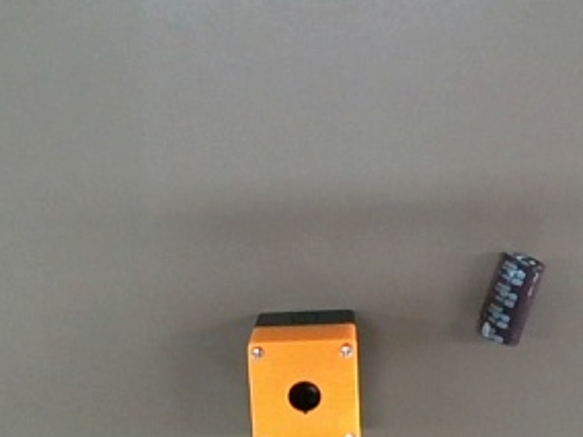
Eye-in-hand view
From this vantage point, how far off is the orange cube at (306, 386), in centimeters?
54.3 cm
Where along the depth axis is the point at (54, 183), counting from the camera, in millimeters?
573 mm
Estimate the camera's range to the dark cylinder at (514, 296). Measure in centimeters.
54.3 cm
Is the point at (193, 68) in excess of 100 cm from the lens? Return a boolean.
false
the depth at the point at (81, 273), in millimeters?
585 mm
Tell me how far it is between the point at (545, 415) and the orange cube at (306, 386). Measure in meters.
0.188 m
